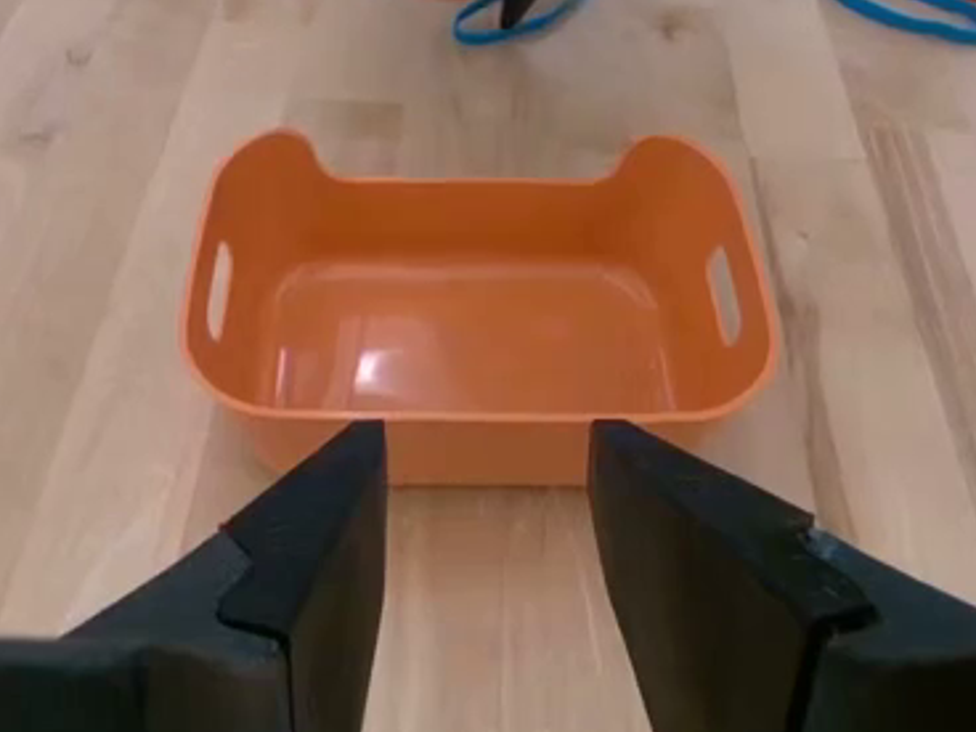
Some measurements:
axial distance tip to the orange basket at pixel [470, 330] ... 0.173 m.
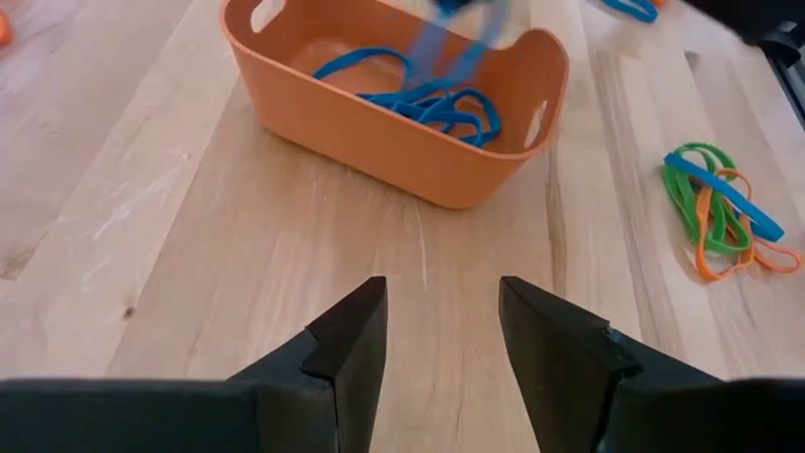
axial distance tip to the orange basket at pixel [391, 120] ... 0.074 m.
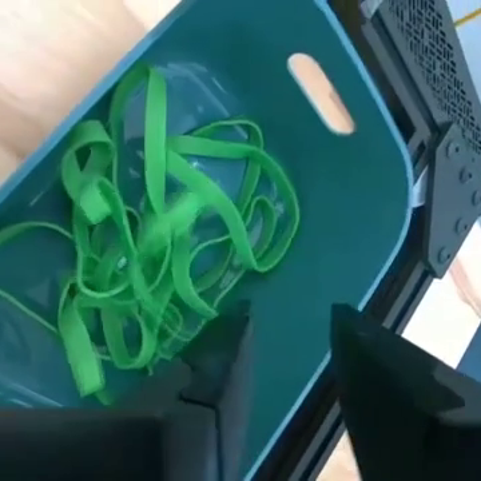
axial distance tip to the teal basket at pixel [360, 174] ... 0.060 m.
